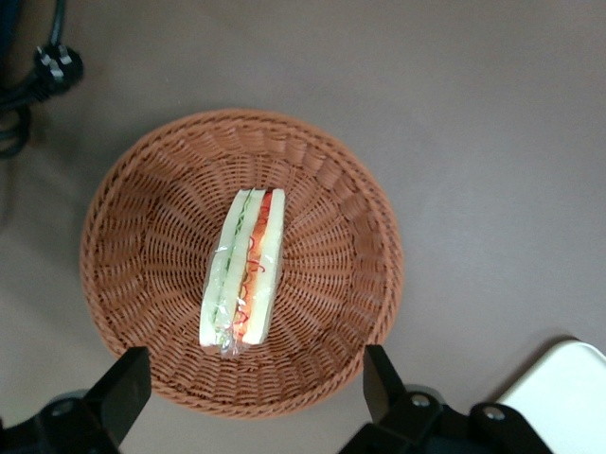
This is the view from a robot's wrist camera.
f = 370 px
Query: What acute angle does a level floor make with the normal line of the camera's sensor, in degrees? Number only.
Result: 81
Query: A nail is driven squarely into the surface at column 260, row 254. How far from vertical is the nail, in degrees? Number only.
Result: 41
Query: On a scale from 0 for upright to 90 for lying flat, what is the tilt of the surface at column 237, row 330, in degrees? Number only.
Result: 75
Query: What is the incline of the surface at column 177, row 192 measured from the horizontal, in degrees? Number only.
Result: 2
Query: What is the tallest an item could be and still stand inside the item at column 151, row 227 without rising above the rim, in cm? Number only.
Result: 4
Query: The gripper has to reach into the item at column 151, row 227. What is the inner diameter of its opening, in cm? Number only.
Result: 27
